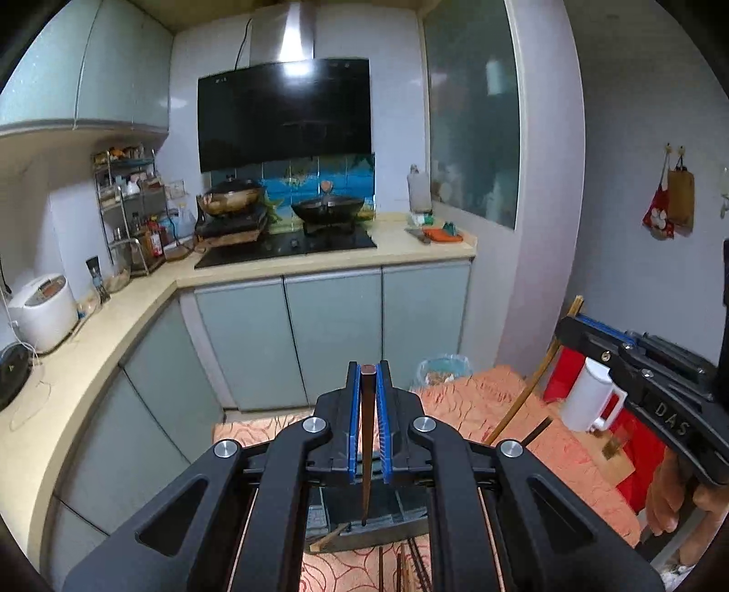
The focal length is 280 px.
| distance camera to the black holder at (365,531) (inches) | 8.7 |
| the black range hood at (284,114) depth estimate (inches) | 41.7 |
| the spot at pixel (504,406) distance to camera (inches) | 19.4 |
